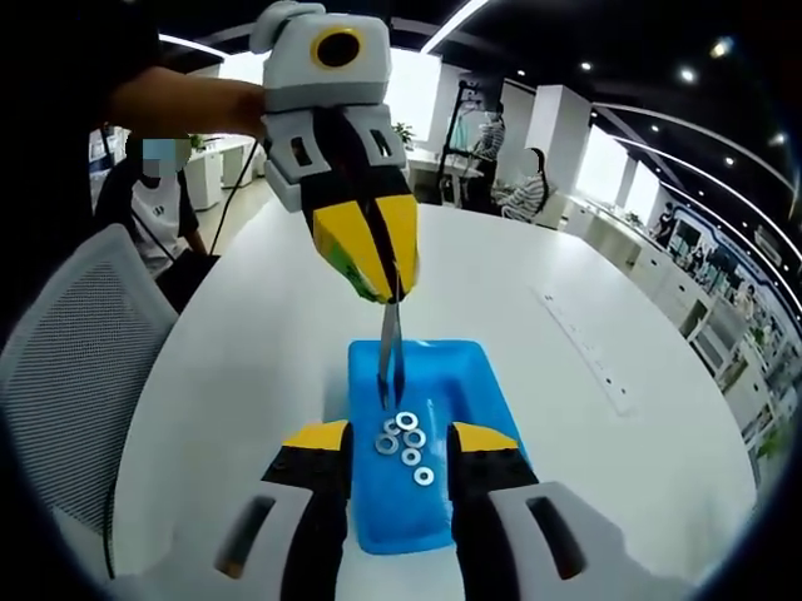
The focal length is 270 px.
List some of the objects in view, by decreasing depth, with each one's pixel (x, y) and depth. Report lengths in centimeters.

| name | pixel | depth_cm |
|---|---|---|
| green potted plant | [405, 132] | 263.8 |
| white cabinet | [580, 218] | 242.7 |
| white cabinet | [202, 173] | 211.2 |
| white power strip | [585, 351] | 34.1 |
| blue plastic tray | [447, 382] | 25.7 |
| metal washer | [407, 421] | 22.1 |
| metal washer | [390, 427] | 21.3 |
| metal washer | [410, 457] | 19.3 |
| metal washer | [422, 476] | 18.0 |

